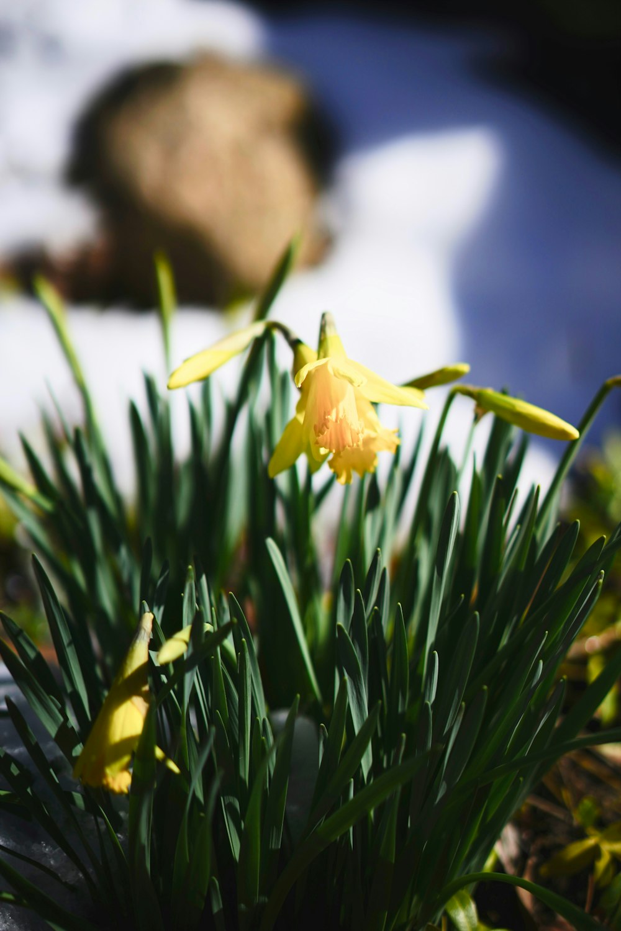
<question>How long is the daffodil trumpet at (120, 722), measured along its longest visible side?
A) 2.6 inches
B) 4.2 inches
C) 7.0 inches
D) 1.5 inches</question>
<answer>A</answer>
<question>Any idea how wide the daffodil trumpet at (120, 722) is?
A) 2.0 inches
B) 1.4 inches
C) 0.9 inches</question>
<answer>B</answer>
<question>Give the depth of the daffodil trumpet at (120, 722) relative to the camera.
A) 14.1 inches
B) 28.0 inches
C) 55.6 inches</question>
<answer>A</answer>
